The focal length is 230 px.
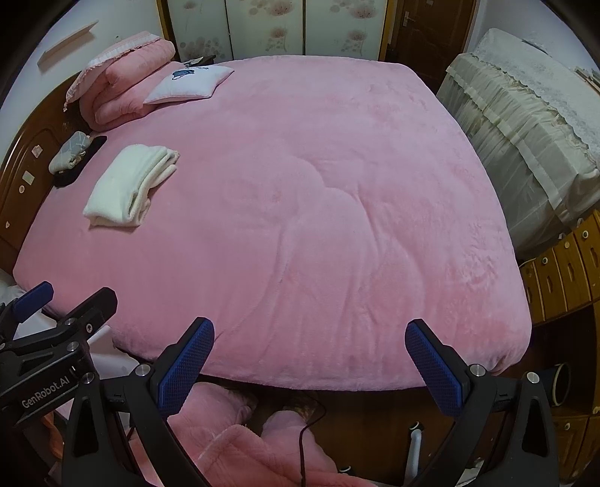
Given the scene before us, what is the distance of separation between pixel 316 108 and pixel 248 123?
0.315 m

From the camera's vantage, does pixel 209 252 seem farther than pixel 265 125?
No

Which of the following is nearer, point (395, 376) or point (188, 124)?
point (395, 376)

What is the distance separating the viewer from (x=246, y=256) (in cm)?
56.7

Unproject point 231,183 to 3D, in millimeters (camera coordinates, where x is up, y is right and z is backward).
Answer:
(219, -222, -664)

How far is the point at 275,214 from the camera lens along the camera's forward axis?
0.623 meters

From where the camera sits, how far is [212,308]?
0.507m

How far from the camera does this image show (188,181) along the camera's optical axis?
0.672m

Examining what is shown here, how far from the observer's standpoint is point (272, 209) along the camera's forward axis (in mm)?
630

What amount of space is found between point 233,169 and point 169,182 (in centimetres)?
23.6

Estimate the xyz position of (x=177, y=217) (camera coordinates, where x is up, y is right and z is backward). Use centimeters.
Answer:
(11.3, -37.8, -61.2)

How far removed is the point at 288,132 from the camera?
2.596 feet

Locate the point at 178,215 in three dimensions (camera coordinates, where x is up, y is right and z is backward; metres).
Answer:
(0.119, -0.376, -0.614)

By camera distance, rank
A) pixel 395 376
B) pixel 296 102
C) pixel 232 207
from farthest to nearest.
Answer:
pixel 296 102 → pixel 232 207 → pixel 395 376

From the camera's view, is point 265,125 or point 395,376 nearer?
point 395,376

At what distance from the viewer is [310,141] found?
768 millimetres

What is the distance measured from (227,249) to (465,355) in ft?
2.300

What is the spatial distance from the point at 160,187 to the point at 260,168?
14.16 inches

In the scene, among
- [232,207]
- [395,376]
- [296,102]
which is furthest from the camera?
[296,102]

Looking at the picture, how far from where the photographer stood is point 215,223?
60.2 centimetres

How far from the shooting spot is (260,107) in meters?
0.880

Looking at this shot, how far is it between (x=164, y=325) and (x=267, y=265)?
12.21 inches

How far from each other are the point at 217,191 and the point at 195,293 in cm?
31.5
